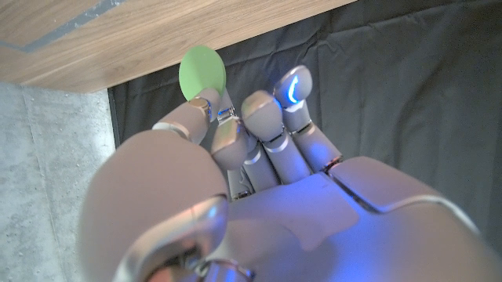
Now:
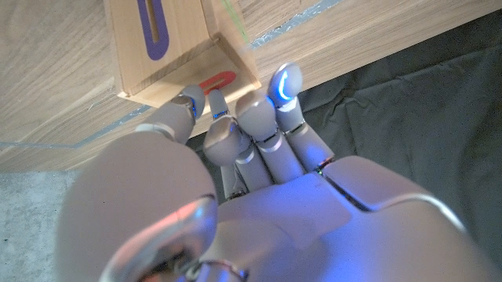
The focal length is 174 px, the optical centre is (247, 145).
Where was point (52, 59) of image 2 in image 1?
out of view
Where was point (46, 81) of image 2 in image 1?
out of view
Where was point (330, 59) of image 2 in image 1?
out of view
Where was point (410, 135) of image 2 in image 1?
[367, 84]
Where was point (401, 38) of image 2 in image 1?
out of view
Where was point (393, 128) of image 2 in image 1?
[354, 75]
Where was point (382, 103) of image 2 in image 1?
[350, 50]
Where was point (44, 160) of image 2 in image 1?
out of view
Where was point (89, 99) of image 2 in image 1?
out of view
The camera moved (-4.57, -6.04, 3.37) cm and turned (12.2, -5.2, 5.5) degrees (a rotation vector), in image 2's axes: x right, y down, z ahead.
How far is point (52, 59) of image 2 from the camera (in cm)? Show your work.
Match in image 1: out of view, so can't triangulate
Depth ≈ 19.8 cm
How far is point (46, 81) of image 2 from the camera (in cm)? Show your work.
Match in image 1: out of view, so can't triangulate
Depth ≈ 22.4 cm
